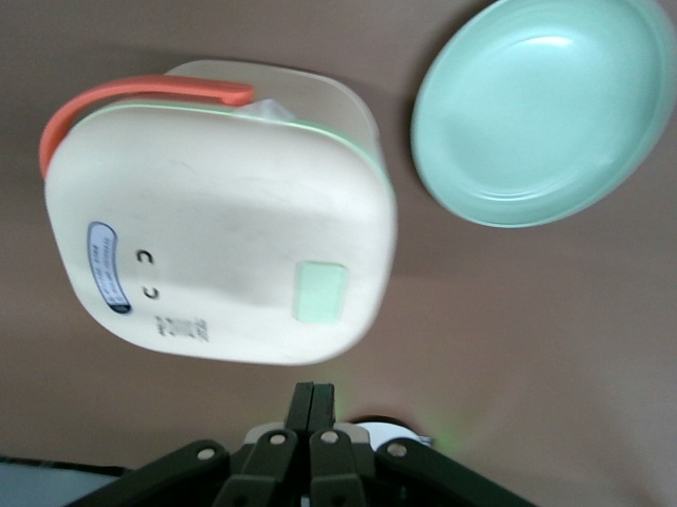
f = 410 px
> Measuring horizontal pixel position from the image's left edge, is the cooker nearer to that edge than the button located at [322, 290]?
Yes.
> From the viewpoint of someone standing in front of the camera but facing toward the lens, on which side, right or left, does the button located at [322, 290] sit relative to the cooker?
Left.
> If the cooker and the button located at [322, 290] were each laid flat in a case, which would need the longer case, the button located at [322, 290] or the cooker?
The cooker.
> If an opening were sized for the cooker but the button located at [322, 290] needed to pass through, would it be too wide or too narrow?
Too wide.
